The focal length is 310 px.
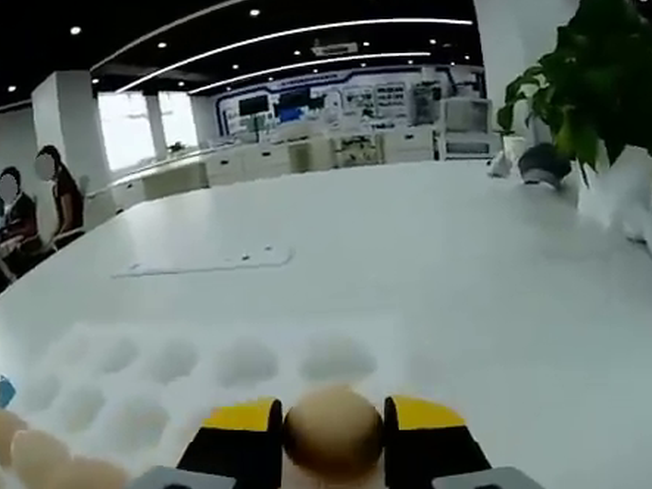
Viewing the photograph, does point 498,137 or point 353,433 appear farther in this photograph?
point 498,137

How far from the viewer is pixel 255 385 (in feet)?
0.510

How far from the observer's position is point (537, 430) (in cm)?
11.7

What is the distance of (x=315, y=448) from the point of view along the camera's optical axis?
0.085m

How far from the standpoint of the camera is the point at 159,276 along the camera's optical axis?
0.378 meters

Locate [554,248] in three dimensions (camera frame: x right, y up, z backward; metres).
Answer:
(0.269, -0.002, -0.296)

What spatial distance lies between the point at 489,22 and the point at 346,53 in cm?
329.3

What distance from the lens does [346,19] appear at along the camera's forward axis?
13.451 feet

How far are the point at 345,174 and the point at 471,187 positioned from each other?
353mm

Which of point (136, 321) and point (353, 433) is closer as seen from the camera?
point (353, 433)

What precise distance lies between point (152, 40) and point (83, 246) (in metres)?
4.508

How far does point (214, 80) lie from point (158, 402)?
22.307ft

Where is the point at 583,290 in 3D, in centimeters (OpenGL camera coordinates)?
(24.0, -4.1, -21.4)

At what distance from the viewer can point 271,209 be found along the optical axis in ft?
1.914

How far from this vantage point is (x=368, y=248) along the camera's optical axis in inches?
14.48

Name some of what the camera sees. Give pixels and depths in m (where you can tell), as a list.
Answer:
- clear tray (174, 382)
- brown egg (333, 429): 0.088 m
- potted plant (611, 87)
- white table (476, 286): 0.259 m

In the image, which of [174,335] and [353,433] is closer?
[353,433]

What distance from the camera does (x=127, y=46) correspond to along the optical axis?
296.3 cm
